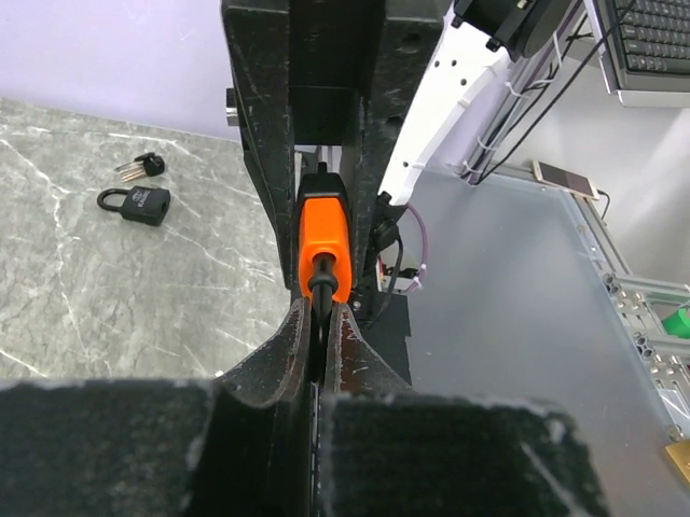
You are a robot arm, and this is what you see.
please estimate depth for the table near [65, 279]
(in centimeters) 49.4 cm
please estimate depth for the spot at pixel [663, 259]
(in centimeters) 122.2 cm
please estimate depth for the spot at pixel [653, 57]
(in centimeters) 52.6 cm
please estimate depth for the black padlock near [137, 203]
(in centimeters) 56.0 cm
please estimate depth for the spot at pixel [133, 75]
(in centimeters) 68.6 cm
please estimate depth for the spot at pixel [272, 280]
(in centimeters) 56.5 cm
